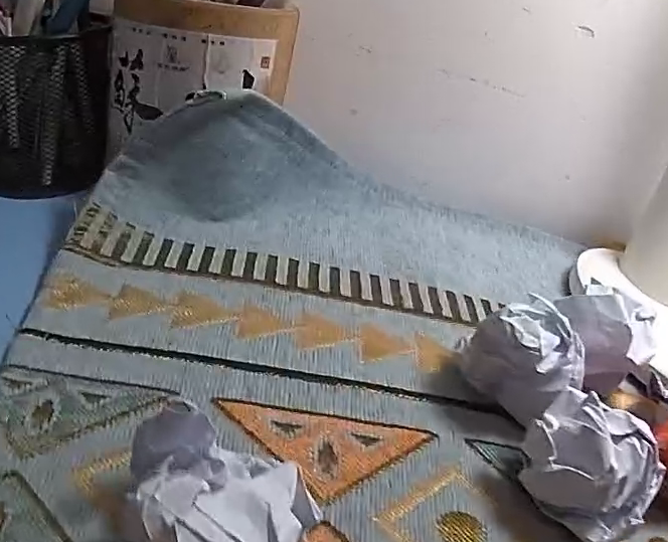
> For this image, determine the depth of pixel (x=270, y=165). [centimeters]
32.5 cm
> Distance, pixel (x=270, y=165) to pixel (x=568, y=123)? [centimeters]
20.7 cm
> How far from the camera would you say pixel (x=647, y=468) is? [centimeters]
19.5 cm
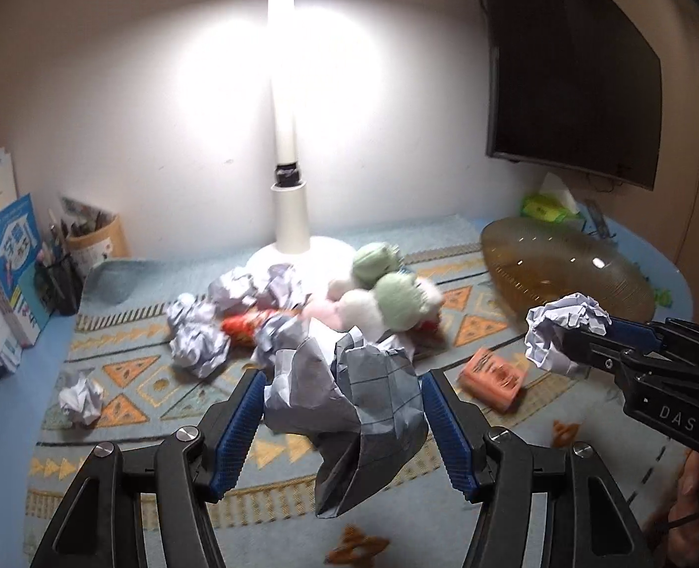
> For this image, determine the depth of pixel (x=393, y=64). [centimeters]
38.7 cm
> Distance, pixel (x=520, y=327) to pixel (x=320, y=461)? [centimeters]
26.8 cm
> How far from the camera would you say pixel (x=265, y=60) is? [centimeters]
33.4 cm
